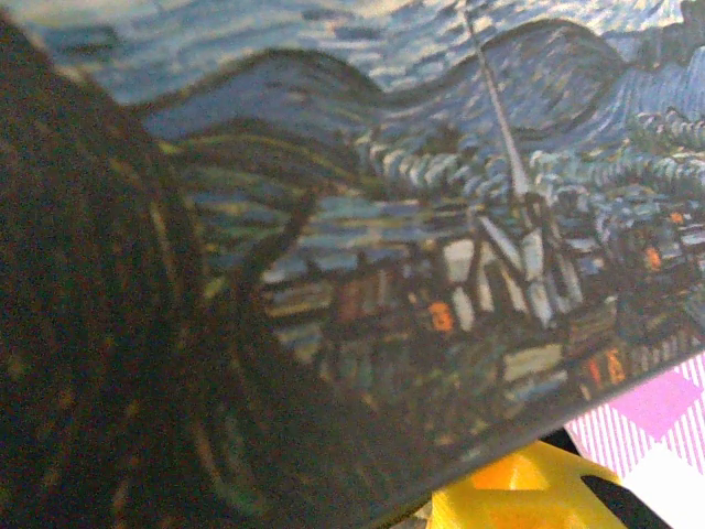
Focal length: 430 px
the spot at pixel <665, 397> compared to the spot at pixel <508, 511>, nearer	The spot at pixel <508, 511>
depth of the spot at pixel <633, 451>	0.571 metres
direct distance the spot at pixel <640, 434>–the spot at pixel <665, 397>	0.060 metres
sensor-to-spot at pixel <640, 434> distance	0.572 metres
